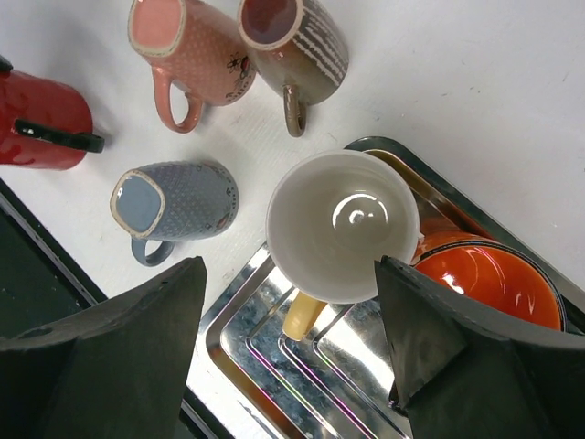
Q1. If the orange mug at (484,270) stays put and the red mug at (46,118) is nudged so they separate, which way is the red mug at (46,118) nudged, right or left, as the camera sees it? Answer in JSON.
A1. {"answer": "left"}

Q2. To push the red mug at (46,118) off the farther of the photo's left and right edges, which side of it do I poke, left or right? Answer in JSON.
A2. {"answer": "left"}

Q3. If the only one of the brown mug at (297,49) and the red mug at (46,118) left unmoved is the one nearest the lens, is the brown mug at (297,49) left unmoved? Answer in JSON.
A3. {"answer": "yes"}

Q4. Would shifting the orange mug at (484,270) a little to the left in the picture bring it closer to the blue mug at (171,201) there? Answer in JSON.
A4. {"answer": "yes"}

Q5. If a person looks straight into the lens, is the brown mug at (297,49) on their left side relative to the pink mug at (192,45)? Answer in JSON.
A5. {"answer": "yes"}

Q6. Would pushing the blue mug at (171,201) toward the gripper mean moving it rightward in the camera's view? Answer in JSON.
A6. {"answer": "yes"}

